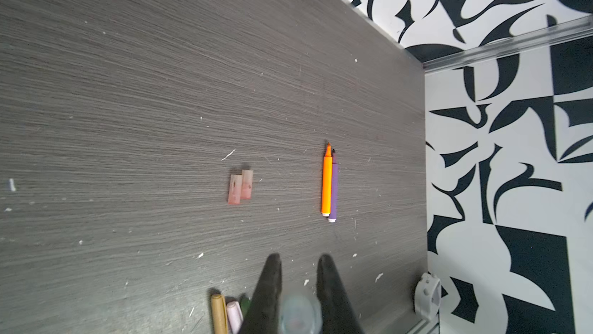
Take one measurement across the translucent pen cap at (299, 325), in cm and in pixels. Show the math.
Actual size ≈ 1.1 cm
Opposite edges: (278, 325), (321, 325)
Apparent size = 321 - 278 = 43 px
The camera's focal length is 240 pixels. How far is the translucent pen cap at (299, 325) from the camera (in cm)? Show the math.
Distance = focal length * actual size / apparent size = 240 * 1.1 / 43 = 6.1 cm
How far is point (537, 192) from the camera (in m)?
0.620
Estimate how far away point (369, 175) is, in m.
0.547
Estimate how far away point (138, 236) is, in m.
0.250
